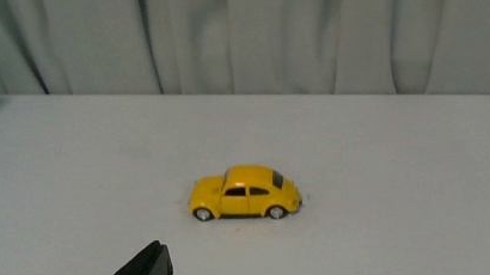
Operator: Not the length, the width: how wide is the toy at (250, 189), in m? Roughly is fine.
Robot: 0.05 m
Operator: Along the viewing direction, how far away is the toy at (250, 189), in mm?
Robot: 458 mm
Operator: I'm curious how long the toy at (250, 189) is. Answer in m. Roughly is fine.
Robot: 0.10 m
